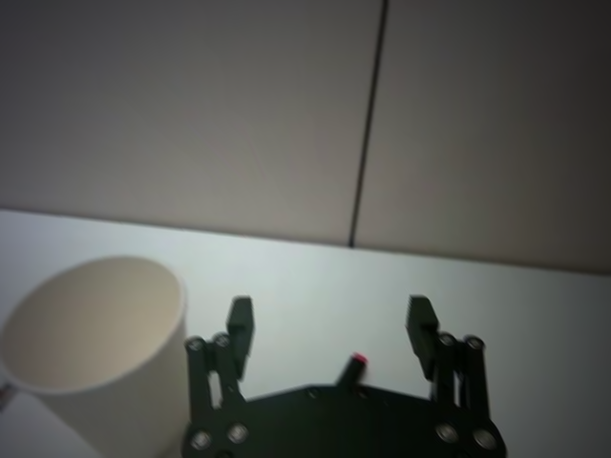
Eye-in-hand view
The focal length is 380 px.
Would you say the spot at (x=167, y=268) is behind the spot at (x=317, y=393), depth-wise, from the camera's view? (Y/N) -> Y
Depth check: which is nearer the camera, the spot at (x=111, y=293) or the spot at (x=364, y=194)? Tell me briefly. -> The spot at (x=111, y=293).
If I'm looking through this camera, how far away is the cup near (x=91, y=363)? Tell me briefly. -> About 0.230 meters from the camera.
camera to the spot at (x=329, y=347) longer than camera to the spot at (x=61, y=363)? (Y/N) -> Y
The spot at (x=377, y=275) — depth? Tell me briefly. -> 0.383 meters.
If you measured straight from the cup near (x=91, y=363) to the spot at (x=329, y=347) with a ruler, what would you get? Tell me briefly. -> Around 0.173 meters.
